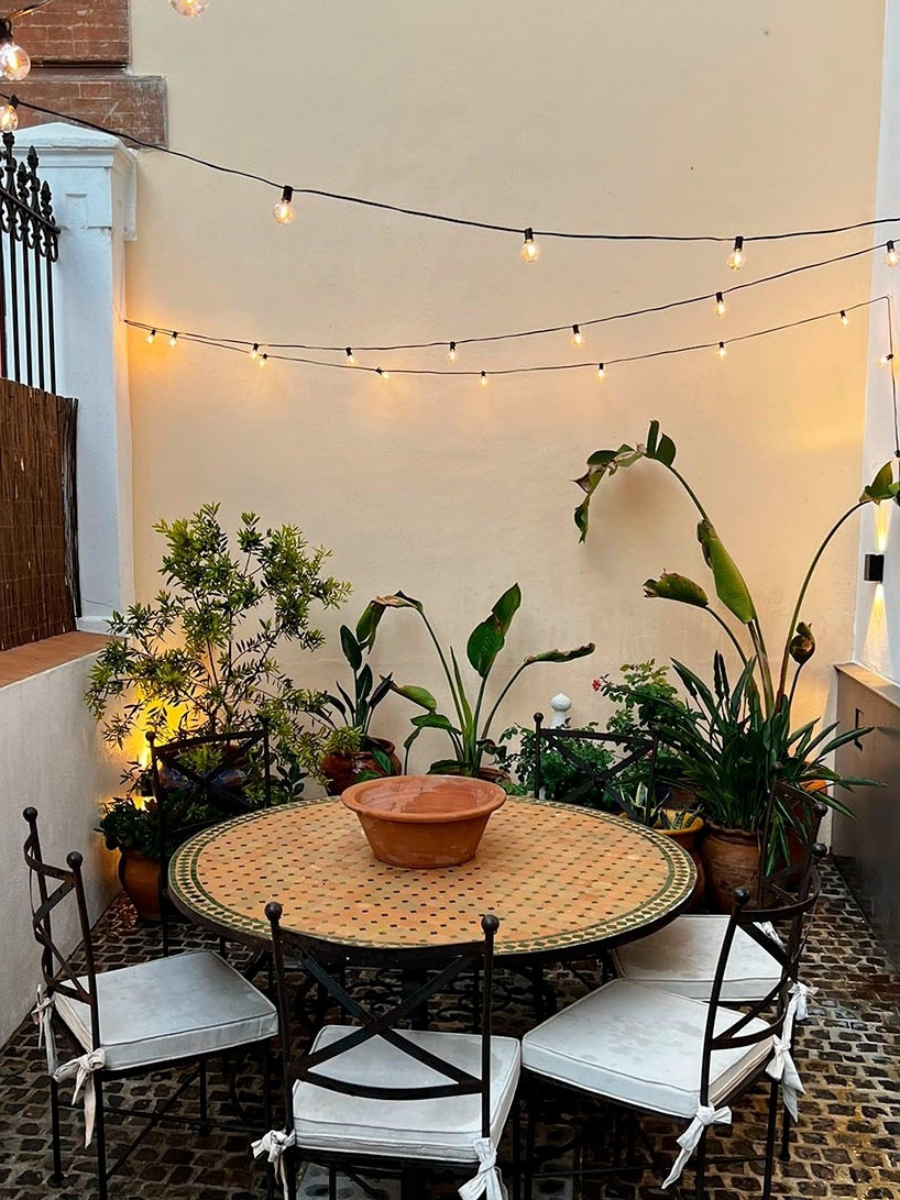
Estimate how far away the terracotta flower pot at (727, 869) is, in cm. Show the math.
Endpoints: (727, 829), (727, 912)
Real size ≈ 35.8 cm
Apparent size = 912 − 829 = 83 px
Focal length ≈ 1040 px
Depth = focal length × real size ÷ apparent size = 1040 × 35.8 ÷ 83 = 448.6 cm
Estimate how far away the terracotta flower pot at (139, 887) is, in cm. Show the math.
Endpoints: (140, 852), (140, 920)
Real size ≈ 29.7 cm
Apparent size = 920 − 852 = 68 px
Depth = focal length × real size ÷ apparent size = 1040 × 29.7 ÷ 68 = 454.2 cm
